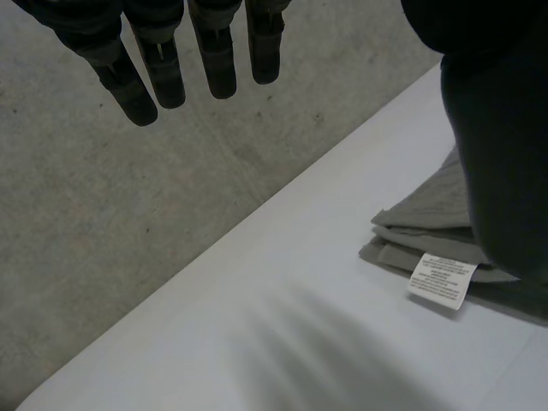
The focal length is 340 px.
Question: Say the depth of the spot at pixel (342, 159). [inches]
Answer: 26 in

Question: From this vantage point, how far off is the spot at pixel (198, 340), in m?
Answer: 0.39 m

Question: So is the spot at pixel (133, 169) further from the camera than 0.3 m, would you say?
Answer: yes

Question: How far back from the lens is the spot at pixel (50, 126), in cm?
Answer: 54 cm

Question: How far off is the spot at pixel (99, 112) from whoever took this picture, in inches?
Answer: 22 in

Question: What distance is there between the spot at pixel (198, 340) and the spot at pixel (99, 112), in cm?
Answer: 42 cm

